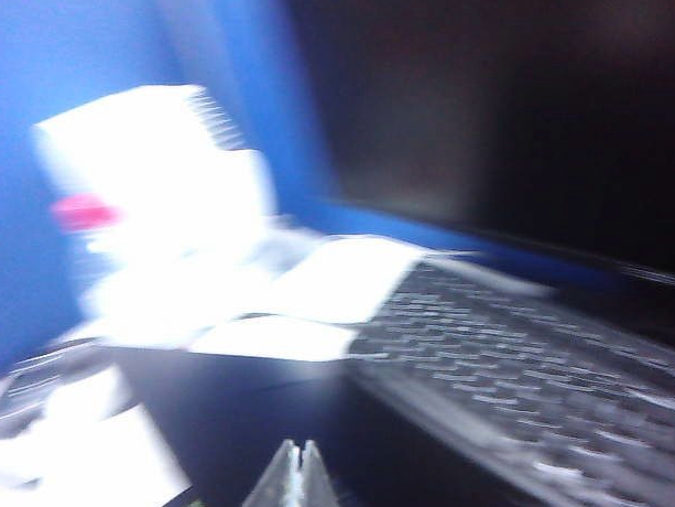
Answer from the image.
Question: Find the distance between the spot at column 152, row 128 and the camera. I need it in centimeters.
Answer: It's 60.1 centimeters away.

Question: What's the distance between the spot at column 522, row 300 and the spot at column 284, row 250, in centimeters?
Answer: 39.3 centimeters or so.

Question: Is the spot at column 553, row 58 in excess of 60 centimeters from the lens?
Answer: No.

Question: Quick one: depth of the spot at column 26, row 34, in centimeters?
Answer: Approximately 61.4 centimeters.

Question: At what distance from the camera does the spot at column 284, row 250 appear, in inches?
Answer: Somewhere near 29.9 inches.

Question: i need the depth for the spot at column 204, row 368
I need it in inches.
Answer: That's 21.1 inches.

